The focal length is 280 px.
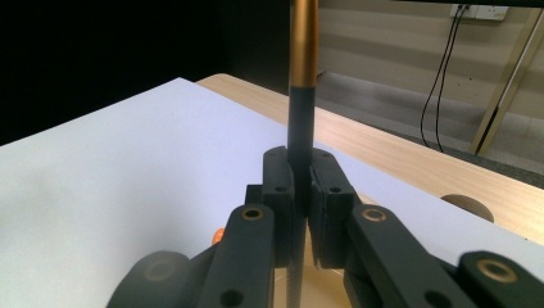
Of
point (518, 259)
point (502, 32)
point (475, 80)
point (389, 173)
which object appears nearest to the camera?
point (518, 259)

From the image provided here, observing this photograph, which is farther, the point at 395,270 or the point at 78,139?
the point at 78,139

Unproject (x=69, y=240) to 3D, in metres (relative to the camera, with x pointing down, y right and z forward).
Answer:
(0.086, -0.199, 0.273)

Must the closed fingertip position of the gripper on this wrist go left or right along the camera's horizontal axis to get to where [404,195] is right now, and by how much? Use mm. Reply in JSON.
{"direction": "right", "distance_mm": 126}

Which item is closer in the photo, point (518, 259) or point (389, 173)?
point (518, 259)

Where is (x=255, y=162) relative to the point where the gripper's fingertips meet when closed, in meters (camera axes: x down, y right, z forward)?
(0.005, -0.028, 0.232)

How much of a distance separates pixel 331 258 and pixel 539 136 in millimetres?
1587

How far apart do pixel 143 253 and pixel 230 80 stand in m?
0.437

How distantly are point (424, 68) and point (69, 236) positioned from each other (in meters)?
1.386

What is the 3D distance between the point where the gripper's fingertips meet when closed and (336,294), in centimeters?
13.6

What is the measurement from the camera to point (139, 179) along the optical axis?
1.110ft

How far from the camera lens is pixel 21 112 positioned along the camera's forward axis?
26.56 inches

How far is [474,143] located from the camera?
1295 millimetres

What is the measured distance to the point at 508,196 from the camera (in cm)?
29.3

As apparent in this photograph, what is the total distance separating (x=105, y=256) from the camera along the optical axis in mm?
255

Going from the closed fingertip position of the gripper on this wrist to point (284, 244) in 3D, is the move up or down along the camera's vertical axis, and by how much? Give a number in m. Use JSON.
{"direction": "down", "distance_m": 0.019}

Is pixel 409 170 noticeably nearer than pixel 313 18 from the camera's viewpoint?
No

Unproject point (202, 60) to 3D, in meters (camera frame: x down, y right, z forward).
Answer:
(-0.331, -0.250, 0.998)

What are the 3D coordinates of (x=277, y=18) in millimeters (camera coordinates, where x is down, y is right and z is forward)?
(-585, 27, 1208)

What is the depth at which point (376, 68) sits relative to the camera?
1393 mm

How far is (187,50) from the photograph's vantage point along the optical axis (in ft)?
3.091

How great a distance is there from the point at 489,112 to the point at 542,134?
0.243m

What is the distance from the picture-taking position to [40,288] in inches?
9.27

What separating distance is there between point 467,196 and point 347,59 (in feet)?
4.298

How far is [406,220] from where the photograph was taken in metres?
0.258

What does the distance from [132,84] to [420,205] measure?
2.776 ft

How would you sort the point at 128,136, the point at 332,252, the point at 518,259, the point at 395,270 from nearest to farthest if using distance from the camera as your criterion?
the point at 395,270 < the point at 332,252 < the point at 518,259 < the point at 128,136
